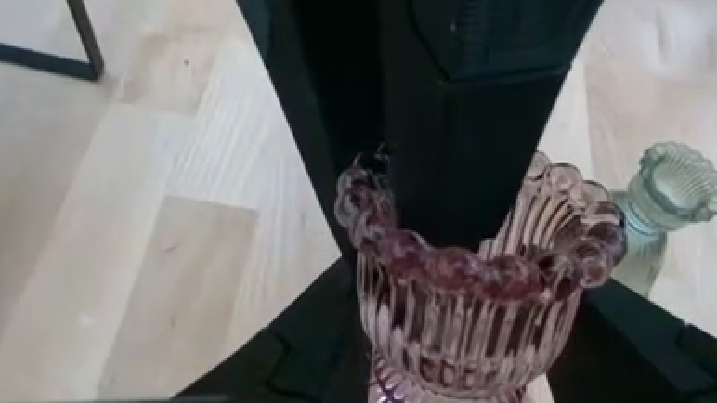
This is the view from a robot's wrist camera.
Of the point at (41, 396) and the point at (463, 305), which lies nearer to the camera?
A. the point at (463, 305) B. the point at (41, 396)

A

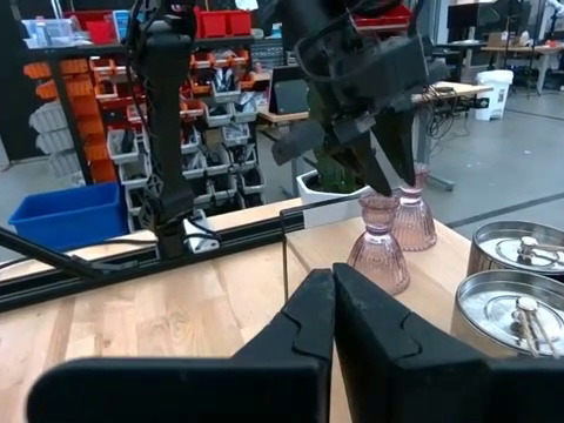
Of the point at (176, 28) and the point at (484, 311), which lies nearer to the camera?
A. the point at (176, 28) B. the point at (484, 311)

B

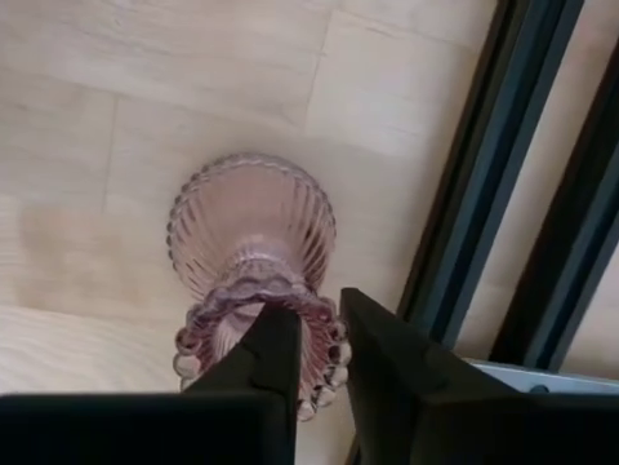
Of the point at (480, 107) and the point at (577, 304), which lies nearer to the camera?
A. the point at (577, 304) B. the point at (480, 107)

B

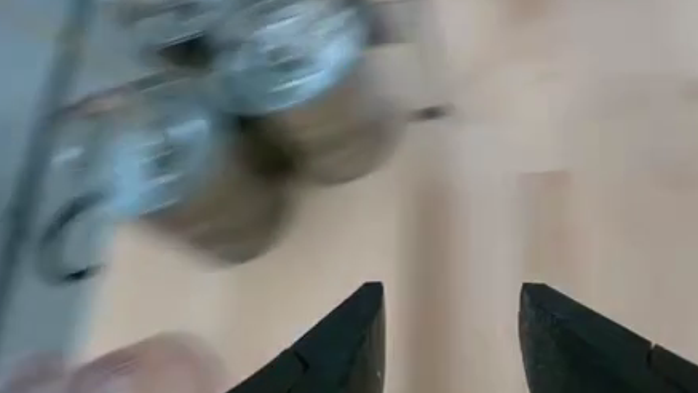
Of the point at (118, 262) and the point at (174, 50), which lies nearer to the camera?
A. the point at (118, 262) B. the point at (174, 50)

B

